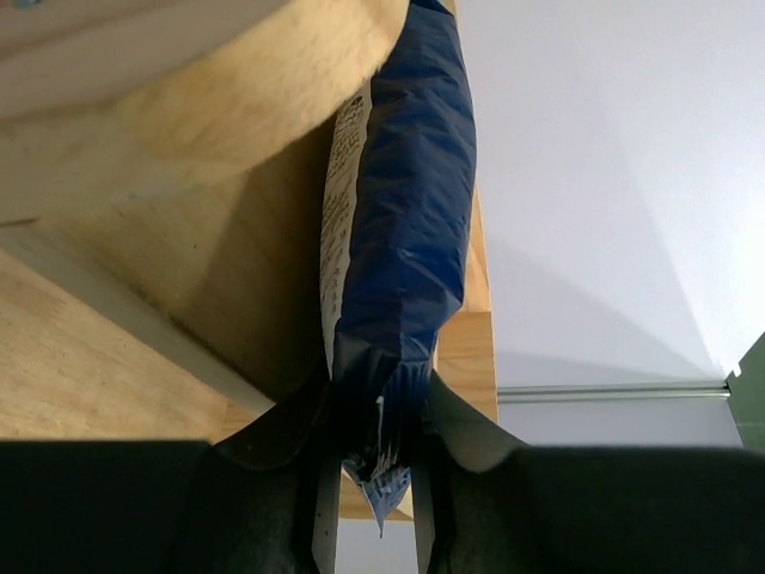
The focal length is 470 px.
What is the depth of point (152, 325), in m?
0.091
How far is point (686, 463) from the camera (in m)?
0.033
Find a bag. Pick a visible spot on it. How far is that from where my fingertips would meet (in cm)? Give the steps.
Where the fingertips would meet: at (378, 351), depth ~ 14.9 cm
Bag: at (402, 158), depth ~ 11.0 cm
Ahead = object depth - fingertip depth = 11.0 - 14.9 = -3.9 cm
Right of the fingertips ~ 0.6 cm
Down from the fingertips ~ -5.1 cm
Straight-line distance = sqrt(ahead**2 + right**2 + down**2) = sqrt((-3.9)**2 + 0.6**2 + (-5.1)**2) = 6.4 cm
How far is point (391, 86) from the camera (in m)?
0.121
